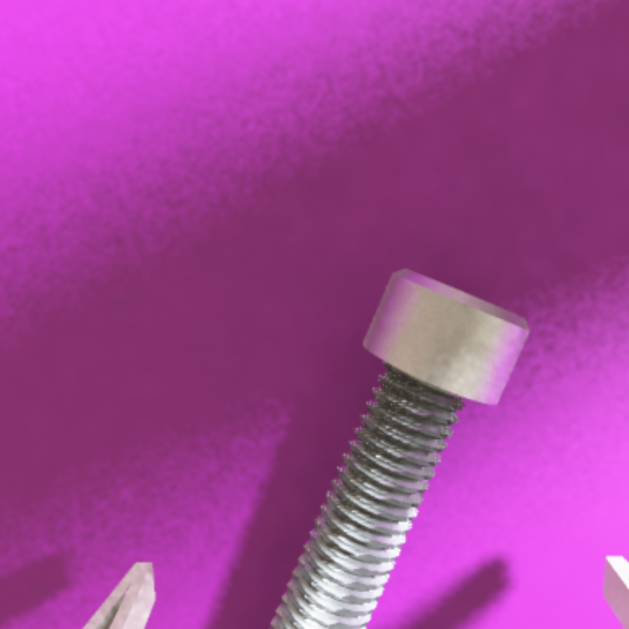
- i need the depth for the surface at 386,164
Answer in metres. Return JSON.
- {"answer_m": 0.153}
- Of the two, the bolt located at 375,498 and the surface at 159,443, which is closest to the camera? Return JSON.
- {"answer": "bolt located at 375,498"}
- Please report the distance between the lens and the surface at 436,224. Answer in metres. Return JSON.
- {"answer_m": 0.152}
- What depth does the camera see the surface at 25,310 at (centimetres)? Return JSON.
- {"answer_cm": 16.8}
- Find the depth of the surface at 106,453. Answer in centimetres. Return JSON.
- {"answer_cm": 16.7}
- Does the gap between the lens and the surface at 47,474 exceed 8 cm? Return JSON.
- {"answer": true}
